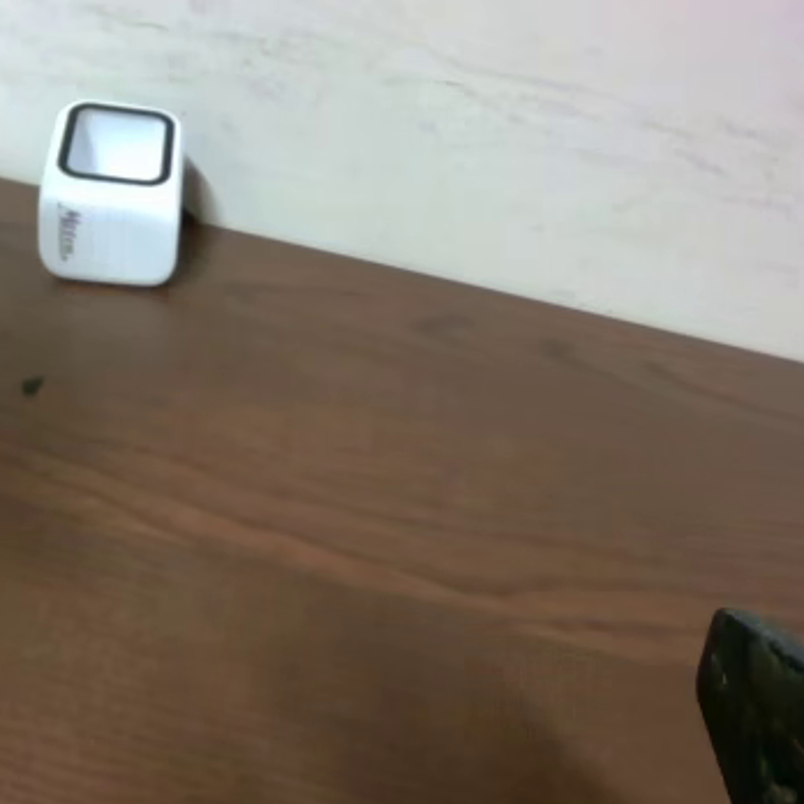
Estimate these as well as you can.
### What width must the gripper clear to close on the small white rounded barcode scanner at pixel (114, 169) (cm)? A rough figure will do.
9 cm.

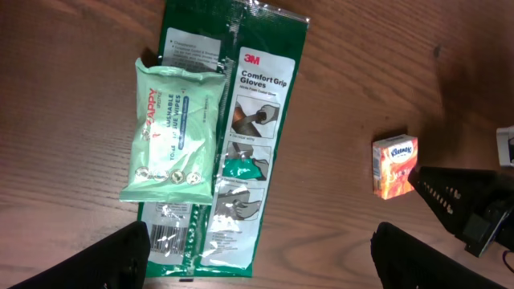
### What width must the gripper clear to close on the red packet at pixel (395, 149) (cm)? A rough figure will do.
5 cm.

